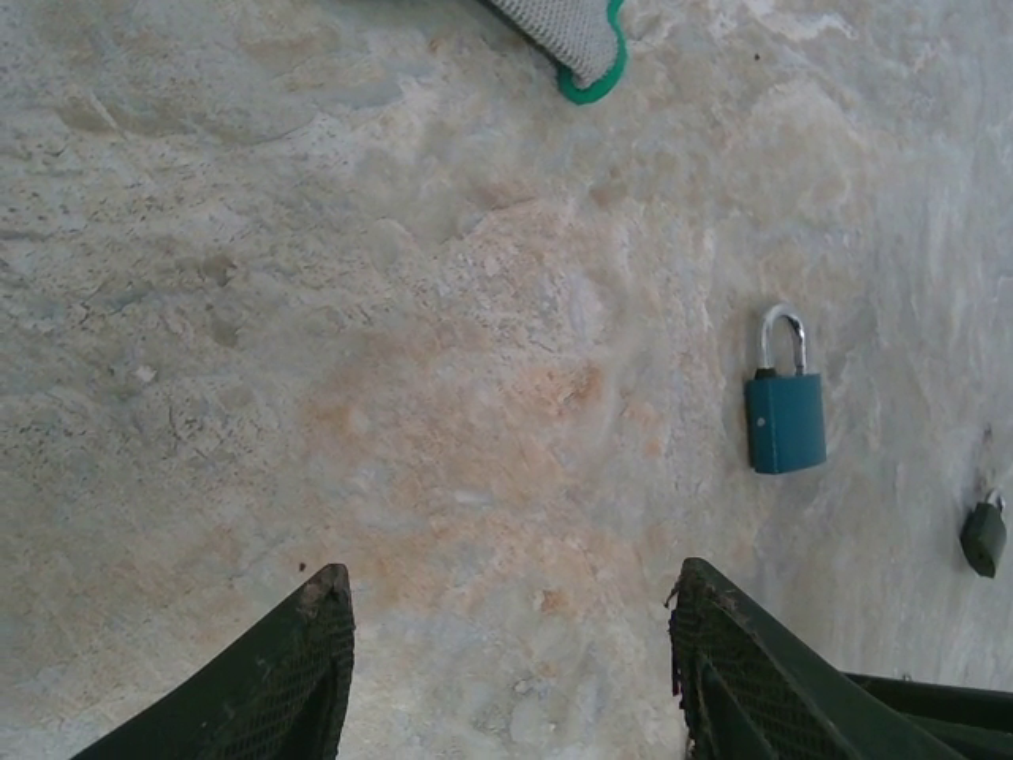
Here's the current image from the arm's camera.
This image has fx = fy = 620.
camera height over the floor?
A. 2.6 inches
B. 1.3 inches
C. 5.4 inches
C.
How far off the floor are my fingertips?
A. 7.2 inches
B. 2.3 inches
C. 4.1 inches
B.
